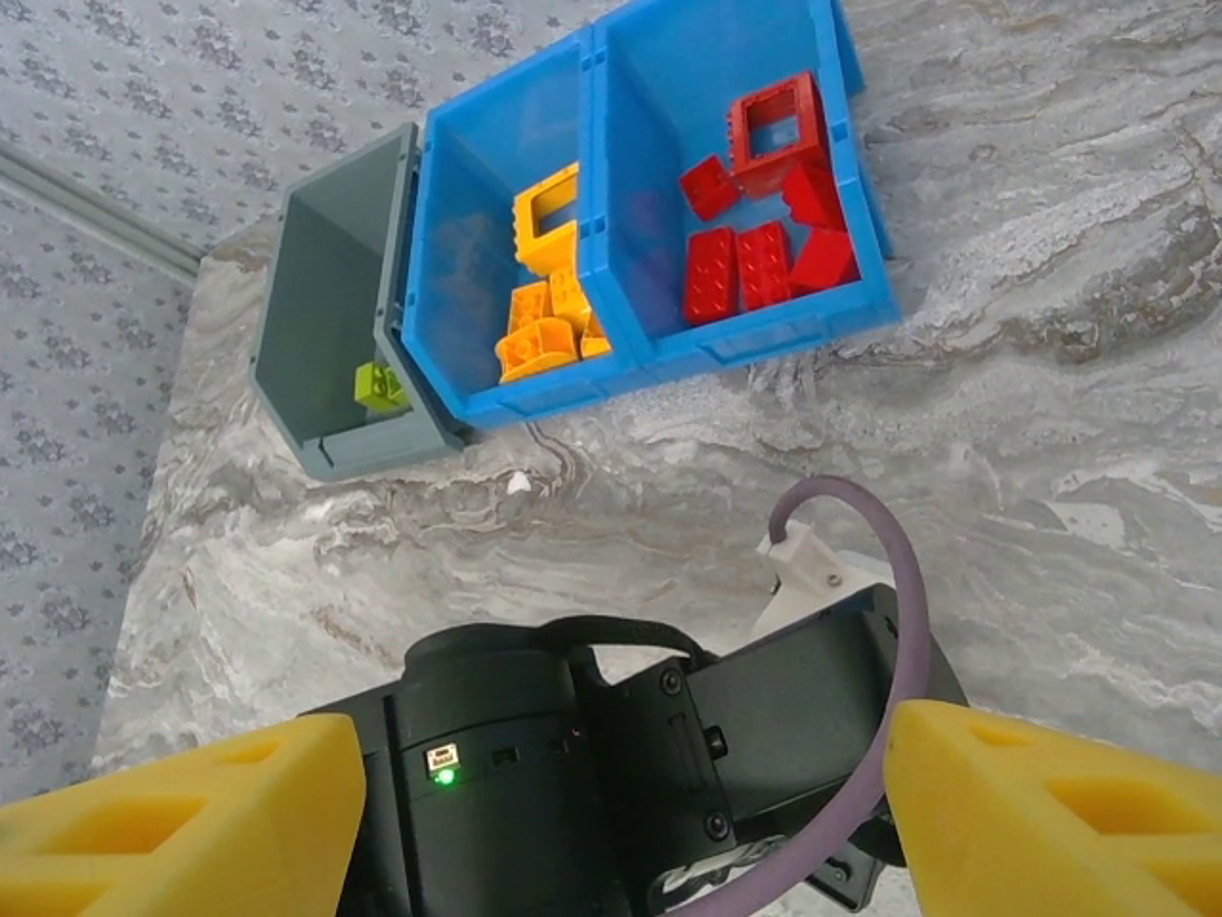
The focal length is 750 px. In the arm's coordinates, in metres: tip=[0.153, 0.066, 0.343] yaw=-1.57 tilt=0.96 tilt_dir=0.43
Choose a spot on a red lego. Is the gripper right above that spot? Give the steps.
Red lego: at (711, 297)
Where the gripper would land: (839, 750)
Offset right in the image ≈ -0.104 m
Offset up in the image ≈ 0.283 m
Image right, in the arm's axes = (cos(yaw), sin(yaw)) = (cos(-1.57), sin(-1.57)) = (0.001, -1.000)
Image up, in the arm's axes = (-sin(yaw), cos(yaw)) = (1.000, 0.001)
Move = offset right * image right + offset up * image up = -0.104 * (0.001, -1.000) + 0.283 * (1.000, 0.001) = (0.283, 0.104) m
Target = tip + move = (0.153, 0.066) + (0.283, 0.104) = (0.436, 0.170) m
Distance to move = sqrt(0.283^2 + 0.104^2) = 0.302 m
Lined up (within 0.02 m)? 0.302 >= 0.02, so no
